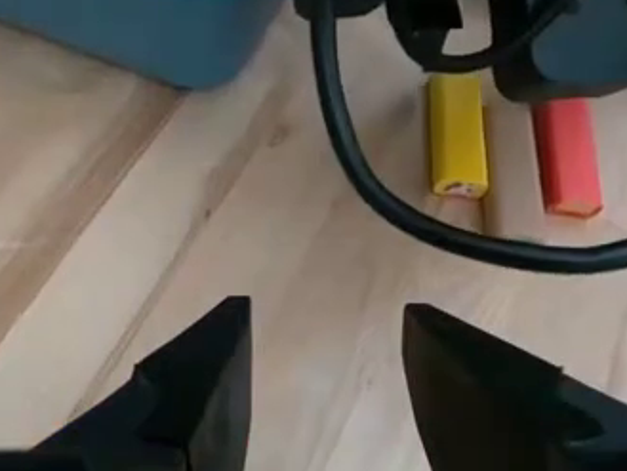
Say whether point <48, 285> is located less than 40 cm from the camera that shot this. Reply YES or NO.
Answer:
YES
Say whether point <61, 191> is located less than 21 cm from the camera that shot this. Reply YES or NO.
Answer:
NO
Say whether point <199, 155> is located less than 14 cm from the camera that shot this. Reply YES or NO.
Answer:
NO
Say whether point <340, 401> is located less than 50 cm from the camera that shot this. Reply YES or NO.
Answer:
YES
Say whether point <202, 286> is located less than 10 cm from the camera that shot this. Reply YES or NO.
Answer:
NO
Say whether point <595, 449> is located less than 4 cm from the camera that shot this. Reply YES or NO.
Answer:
NO
